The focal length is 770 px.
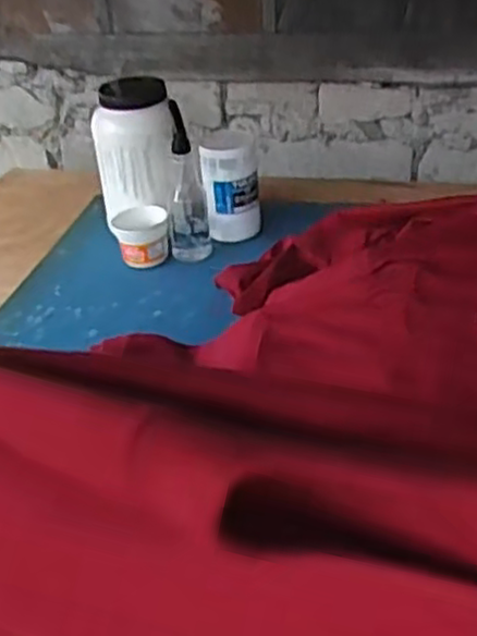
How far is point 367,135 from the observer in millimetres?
1667

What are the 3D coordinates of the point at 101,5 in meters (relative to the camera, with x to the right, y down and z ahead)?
(-0.299, -0.679, 1.697)

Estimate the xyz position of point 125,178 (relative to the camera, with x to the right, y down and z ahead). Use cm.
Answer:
(-19.4, -24.0, 132.5)

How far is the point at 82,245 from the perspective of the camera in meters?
1.387

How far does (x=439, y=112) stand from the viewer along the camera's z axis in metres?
1.614

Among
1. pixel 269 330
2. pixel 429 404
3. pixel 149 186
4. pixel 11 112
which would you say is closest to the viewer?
pixel 429 404

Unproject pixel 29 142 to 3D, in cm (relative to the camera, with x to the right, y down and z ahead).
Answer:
(-50.6, -42.6, 186.4)

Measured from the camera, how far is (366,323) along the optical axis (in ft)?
2.539

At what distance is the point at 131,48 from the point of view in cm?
165.5

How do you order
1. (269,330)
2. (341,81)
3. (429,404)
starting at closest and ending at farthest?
(429,404), (269,330), (341,81)

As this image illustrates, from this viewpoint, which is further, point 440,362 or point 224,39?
point 224,39

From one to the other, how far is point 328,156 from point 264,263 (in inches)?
22.98

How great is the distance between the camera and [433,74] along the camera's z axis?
62.31 inches

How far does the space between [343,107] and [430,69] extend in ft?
0.613

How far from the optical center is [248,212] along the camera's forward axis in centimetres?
135.6

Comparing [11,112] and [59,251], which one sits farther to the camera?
[11,112]

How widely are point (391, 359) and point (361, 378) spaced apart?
35mm

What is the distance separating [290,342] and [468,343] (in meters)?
0.172

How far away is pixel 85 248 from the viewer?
137.4 cm

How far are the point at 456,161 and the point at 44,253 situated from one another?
87.9 centimetres

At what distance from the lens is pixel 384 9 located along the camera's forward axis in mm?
1598

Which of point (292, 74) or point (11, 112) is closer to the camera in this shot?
point (292, 74)

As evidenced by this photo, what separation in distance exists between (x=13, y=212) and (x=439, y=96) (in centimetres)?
89.2
